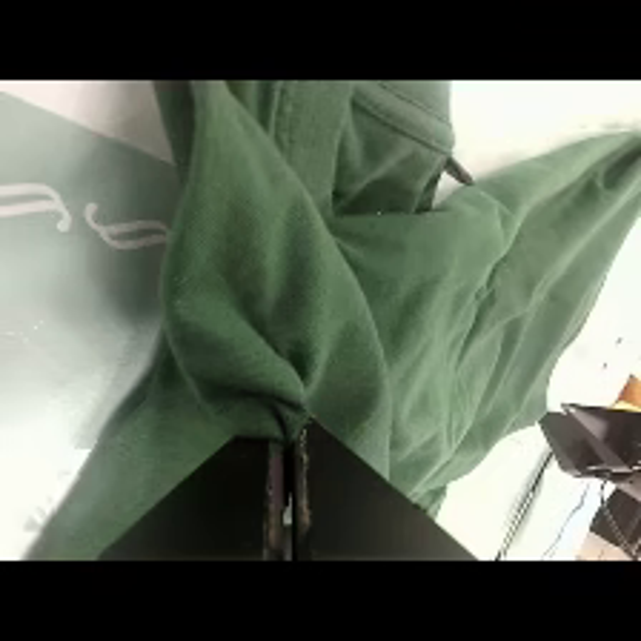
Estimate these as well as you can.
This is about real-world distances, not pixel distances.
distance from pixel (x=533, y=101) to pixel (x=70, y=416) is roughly 11 inches
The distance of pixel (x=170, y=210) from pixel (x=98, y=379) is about 2 inches.
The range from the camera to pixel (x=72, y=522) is 8 inches.
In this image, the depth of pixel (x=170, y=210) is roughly 7 inches.
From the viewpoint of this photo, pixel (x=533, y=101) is 14 inches away.
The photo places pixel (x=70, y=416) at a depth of 7 inches.
